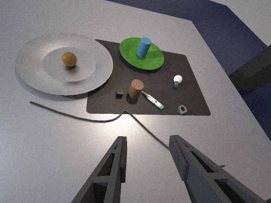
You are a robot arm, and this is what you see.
viewer distance to the bulb seen at (x=177, y=80):
17.2 in.
the marker seen at (x=154, y=100) to the spot at pixel (x=59, y=164) straight line:
11.1 in.
the marker seen at (x=154, y=100) distance from lens:
14.9 in.
3D dist the nut seen at (x=183, y=108) to the cylinder seen at (x=135, y=88):
7.2 in.
